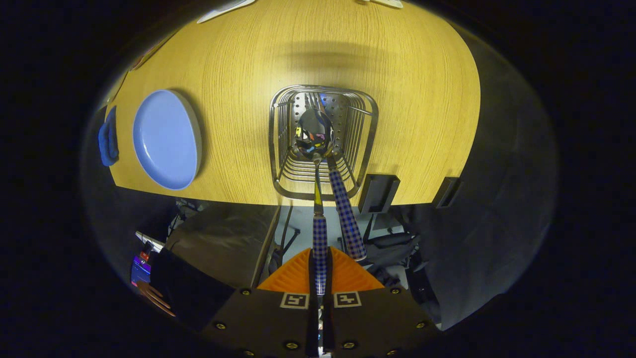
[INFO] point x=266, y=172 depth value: 0.250m
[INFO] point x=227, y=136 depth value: 0.208m
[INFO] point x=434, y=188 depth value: 0.273m
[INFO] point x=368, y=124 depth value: 0.205m
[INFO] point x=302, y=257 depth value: 0.120m
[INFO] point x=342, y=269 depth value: 0.100m
